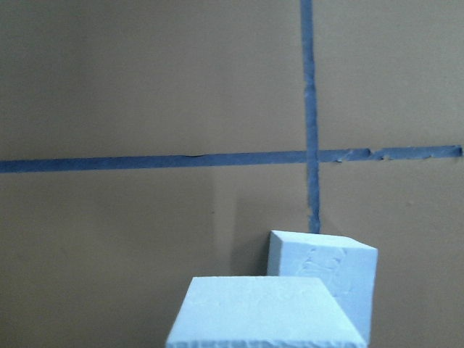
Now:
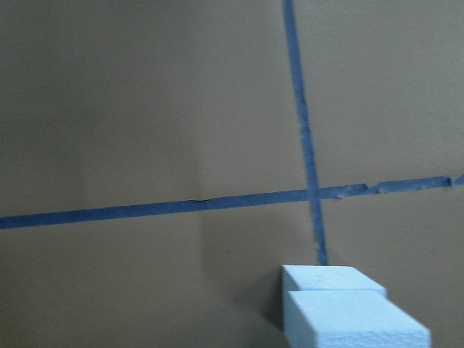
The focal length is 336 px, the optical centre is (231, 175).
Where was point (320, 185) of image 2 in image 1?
[320, 148]
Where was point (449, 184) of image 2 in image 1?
[460, 154]
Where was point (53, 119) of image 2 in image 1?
[43, 63]
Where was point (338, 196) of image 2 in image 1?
[339, 160]
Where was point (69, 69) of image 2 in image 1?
[62, 12]
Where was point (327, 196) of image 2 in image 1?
[326, 159]
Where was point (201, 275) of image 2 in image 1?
[188, 235]
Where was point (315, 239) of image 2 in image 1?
[310, 205]
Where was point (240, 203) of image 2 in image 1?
[232, 161]
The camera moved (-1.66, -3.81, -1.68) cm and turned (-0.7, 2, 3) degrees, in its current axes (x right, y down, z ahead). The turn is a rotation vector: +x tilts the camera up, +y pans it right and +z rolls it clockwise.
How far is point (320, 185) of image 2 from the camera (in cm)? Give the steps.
Match in image 1: (320, 148)
Lens distortion: small
With the camera's turn undone = (320, 148) rotated by (0.7, -2, -3) degrees = (306, 140)
Disparity in y = 140 - 185 = -45 px
Pixels from centre = 140 - 175 = -35 px
Depth = (focal length · move down - pixels from centre · move ahead) / disparity = (336 · (-3.81) - (-35) · (-1.68)) / (-45) = (-1280.16 - 58.8) / (-45) = -1338.96 / (-45) = 29.8 cm
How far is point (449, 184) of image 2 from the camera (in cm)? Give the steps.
Match in image 1: (460, 154)
Lens distortion: small
With the camera's turn undone = (460, 154) rotated by (0.7, -2, -3) degrees = (442, 139)
Disparity in y = 139 - 184 = -45 px
Pixels from centre = 139 - 175 = -36 px
Depth = (focal length · move down - pixels from centre · move ahead) / disparity = (336 · (-3.81) - (-36) · (-1.68)) / (-45) = (-1280.16 - 60.48) / (-45) = -1340.64 / (-45) = 29.8 cm
